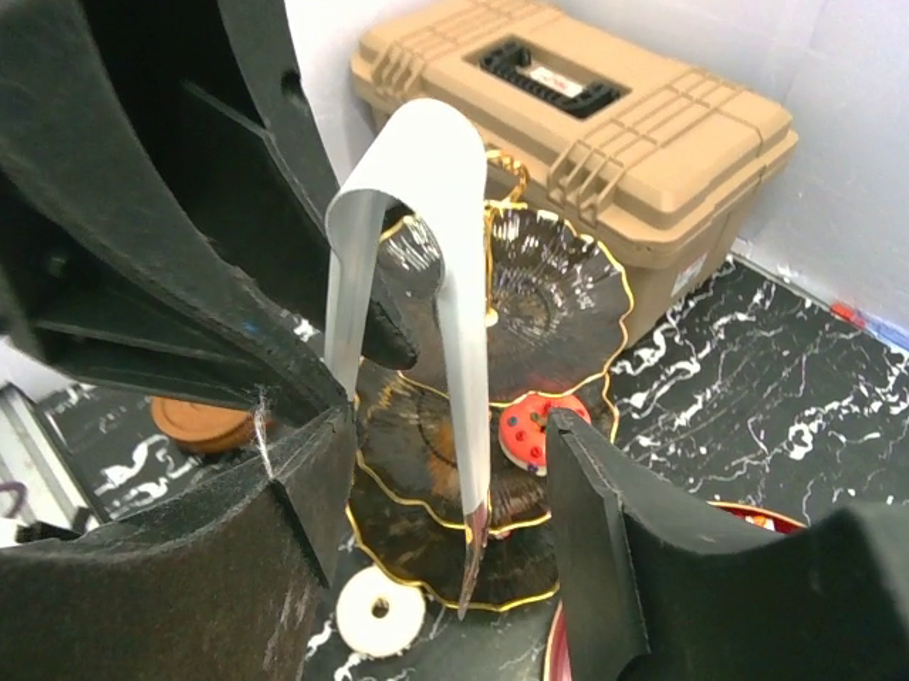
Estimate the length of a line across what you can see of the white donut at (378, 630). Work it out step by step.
True size ≈ 7.0 cm
Opposite edges: (339, 594), (415, 636)
Apparent size = √((415 - 339)² + (636 - 594)²) = 87 px
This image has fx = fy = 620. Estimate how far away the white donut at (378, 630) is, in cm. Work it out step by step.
Distance from the camera = focal length · true size / apparent size = 620 · 7.0 / 87 = 49.9 cm
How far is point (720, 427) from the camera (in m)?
0.613
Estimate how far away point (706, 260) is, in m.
0.678
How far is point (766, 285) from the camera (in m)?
0.732
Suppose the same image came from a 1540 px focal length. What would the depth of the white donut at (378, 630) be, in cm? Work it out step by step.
Distance from the camera = focal length · true size / apparent size = 1540 · 7.0 / 87 = 123.9 cm
